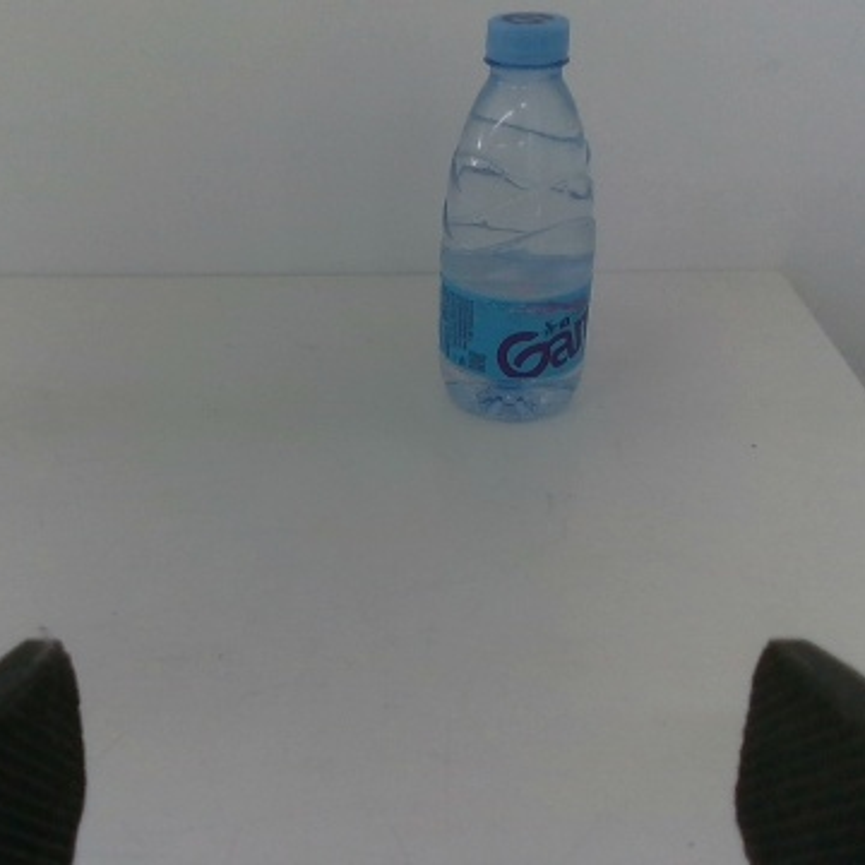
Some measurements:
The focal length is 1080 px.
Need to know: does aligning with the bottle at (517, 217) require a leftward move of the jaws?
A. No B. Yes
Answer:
A
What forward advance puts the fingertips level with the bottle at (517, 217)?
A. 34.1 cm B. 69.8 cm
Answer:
A
